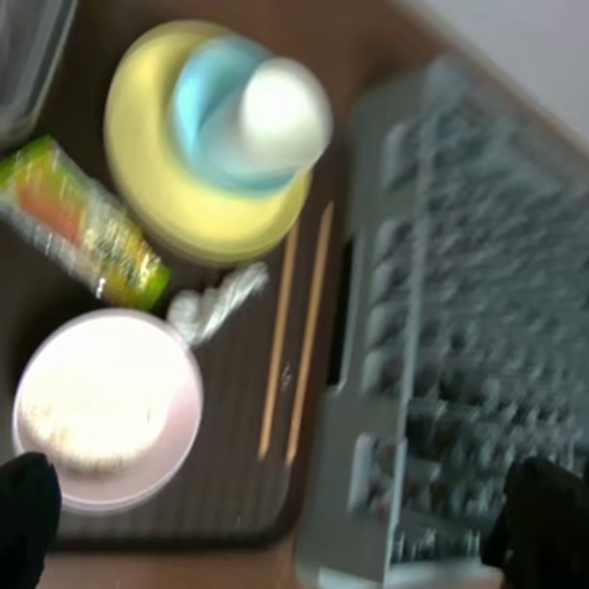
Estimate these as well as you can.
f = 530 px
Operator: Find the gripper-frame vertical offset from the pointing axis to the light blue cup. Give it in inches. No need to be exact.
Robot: Up 2 in.
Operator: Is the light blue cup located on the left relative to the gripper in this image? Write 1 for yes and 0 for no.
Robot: 1
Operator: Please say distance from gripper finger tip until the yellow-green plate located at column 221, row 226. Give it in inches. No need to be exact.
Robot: 14 in.
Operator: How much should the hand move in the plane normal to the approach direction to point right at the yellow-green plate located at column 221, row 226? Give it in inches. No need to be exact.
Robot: Left 2 in and down 3 in.
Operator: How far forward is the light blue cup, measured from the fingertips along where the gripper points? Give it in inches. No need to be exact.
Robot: 15 in.
